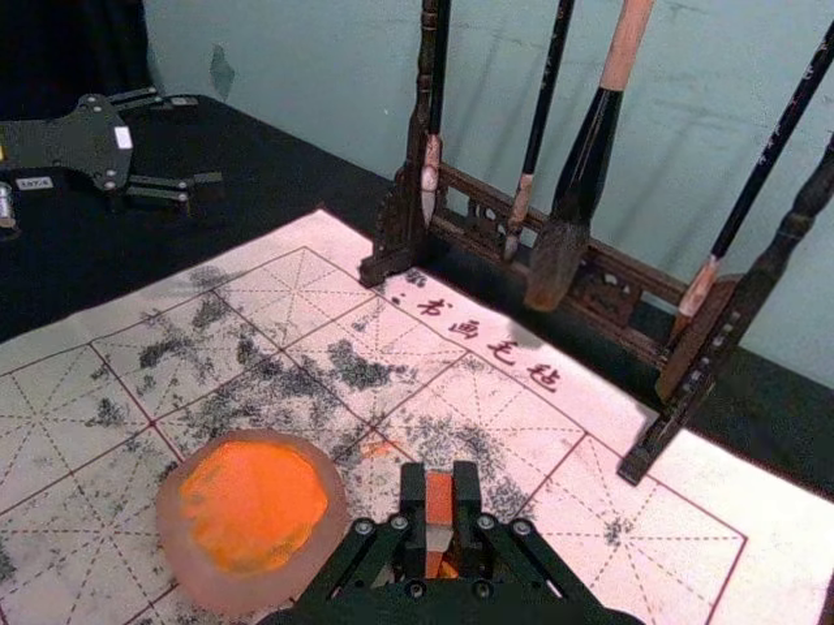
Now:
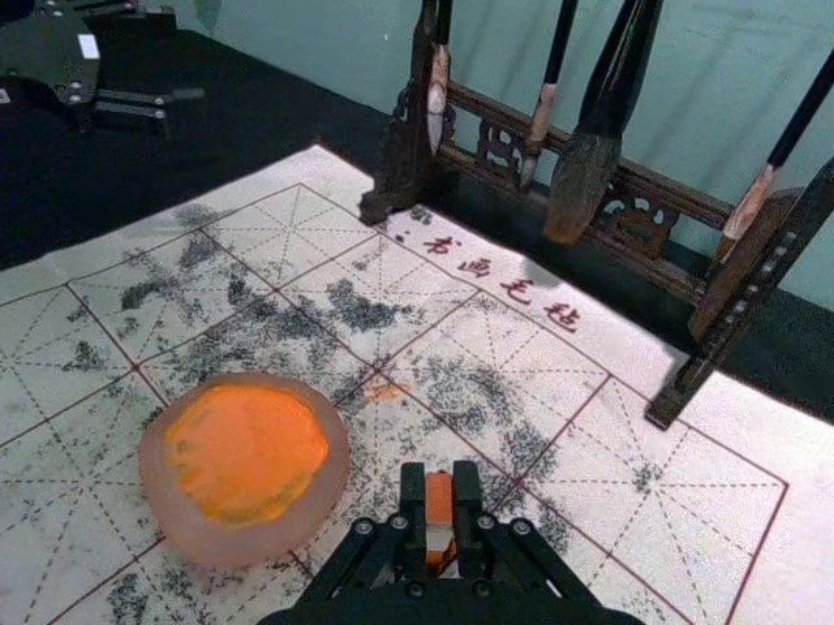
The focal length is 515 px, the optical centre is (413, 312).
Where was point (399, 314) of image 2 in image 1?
[394, 374]
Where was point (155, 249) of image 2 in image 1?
[171, 310]
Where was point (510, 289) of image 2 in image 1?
[496, 350]
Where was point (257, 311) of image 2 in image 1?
[264, 370]
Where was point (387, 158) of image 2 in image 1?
[385, 227]
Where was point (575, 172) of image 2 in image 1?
[550, 252]
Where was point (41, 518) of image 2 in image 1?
[65, 566]
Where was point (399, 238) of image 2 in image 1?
[395, 300]
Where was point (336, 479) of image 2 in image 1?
[334, 531]
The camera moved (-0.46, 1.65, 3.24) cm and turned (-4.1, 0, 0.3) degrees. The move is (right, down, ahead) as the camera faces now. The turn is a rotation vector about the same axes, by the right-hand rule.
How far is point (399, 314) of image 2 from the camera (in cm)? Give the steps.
Same point in image 1: (394, 374)
Lens distortion: small
With the camera's turn undone = (394, 374) rotated by (4.1, 0, -0.3) degrees = (394, 337)
Shift in y = 337 − 314 = 23 px
Pixels from centre = 337 − 312 = 25 px
Depth = (focal length × move down − pixels from centre × move ahead) ÷ shift = (515 × 1.65 − 25 × 3.24) ÷ 23 = (849.75 − 81) ÷ 23 = 768.75 ÷ 23 = 33.4 cm
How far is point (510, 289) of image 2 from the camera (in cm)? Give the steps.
Same point in image 1: (496, 350)
Lens distortion: small
With the camera's turn undone = (496, 350) rotated by (4.1, 0, -0.3) degrees = (496, 313)
Shift in y = 313 − 289 = 24 px
Pixels from centre = 313 − 312 = 1 px
Depth = (focal length × move down − pixels from centre × move ahead) ÷ shift = (515 × 1.65 − 1 × 3.24) ÷ 24 = (849.75 − 3.24) ÷ 24 = 846.51 ÷ 24 = 35.3 cm
